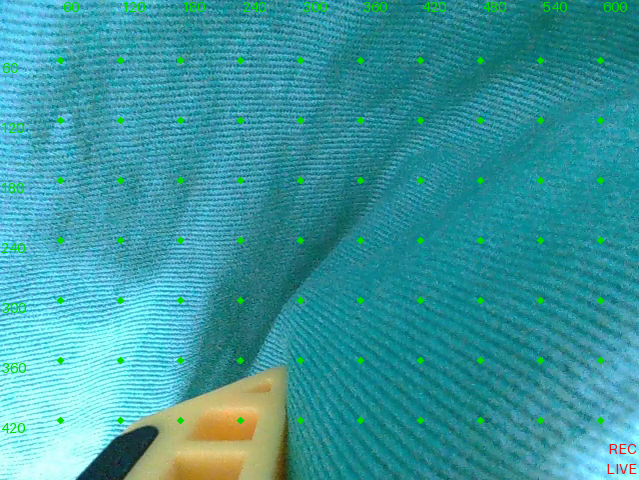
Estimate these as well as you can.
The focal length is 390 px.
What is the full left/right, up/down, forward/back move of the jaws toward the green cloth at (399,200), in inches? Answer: Right: 0.9 inches, up: 1.4 inches, forward: 1.3 inches
